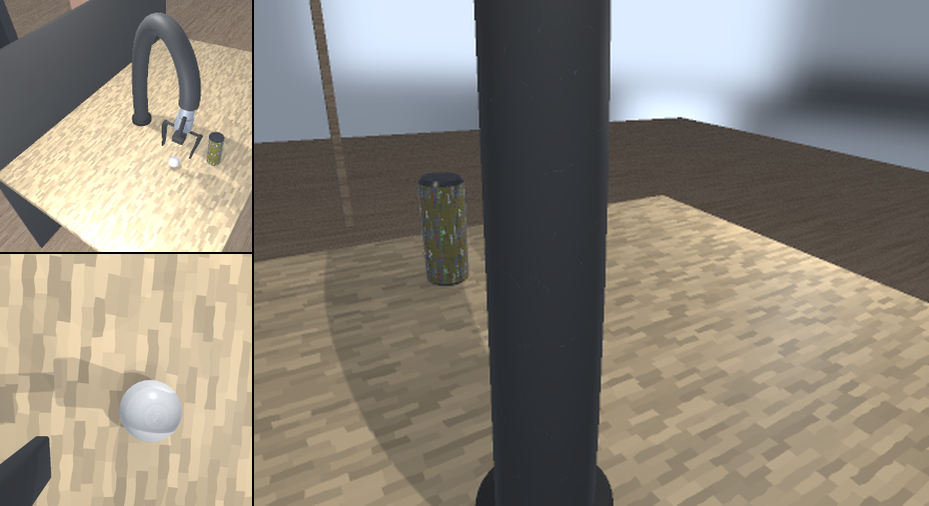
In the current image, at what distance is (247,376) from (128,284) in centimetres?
12.0

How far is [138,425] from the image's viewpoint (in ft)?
0.505

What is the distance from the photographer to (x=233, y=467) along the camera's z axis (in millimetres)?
205

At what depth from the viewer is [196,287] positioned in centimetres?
18.9

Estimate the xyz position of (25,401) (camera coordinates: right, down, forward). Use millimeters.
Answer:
(-74, 16, 184)

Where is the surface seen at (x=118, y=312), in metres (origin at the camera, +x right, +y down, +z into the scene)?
(-0.005, -0.050, 0.185)

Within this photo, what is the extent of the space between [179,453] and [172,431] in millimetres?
48

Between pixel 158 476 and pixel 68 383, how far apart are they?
0.104 m

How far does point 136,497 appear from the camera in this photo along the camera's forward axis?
19.9cm

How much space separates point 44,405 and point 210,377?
0.130 m

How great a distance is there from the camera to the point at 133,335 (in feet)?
0.616

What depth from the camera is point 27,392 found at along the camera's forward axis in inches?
7.23

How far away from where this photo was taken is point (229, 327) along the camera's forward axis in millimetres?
195

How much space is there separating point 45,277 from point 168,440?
0.154 meters

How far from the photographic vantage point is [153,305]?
187 millimetres

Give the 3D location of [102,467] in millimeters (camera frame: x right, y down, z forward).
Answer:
(-19, 69, 194)

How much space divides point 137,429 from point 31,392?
0.085 metres

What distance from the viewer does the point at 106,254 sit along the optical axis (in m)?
0.181
